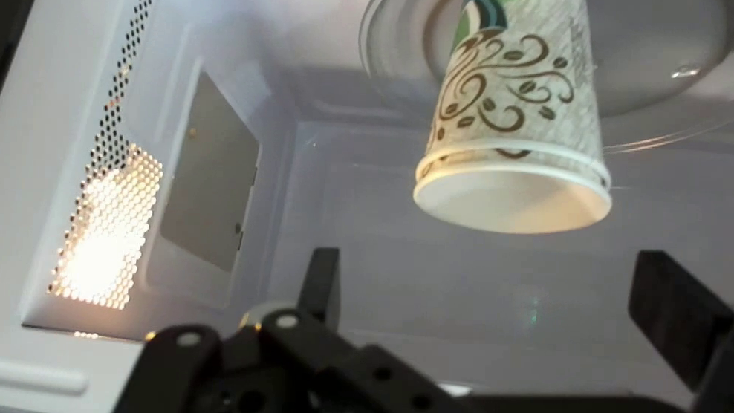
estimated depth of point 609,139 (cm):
42
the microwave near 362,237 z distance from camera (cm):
48
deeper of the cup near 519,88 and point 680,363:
cup near 519,88
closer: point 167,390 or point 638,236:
point 167,390
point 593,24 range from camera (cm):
32
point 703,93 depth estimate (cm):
36
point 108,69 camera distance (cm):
24
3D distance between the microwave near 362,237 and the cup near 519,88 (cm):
27
